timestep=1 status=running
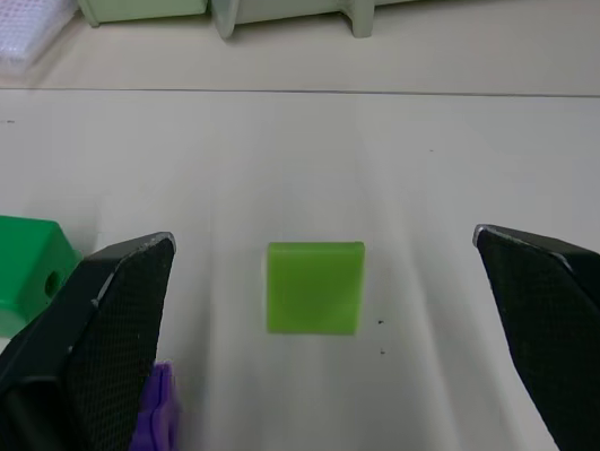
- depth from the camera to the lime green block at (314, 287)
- 0.139 m
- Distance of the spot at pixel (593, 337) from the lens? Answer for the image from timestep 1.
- 0.067 m
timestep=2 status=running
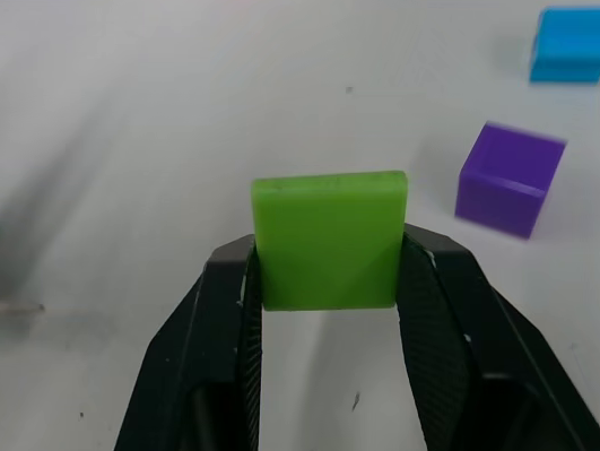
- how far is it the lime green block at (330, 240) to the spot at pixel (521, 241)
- 0.116 m
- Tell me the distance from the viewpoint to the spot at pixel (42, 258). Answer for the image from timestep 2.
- 0.220 m
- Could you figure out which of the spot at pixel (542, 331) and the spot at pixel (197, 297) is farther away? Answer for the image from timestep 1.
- The spot at pixel (197, 297)
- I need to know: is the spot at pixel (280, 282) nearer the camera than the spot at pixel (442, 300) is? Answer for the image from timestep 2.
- No
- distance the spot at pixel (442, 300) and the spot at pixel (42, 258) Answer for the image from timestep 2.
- 0.214 m
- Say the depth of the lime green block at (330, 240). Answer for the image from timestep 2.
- 0.086 m
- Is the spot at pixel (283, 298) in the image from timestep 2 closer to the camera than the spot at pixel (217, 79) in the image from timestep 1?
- Yes
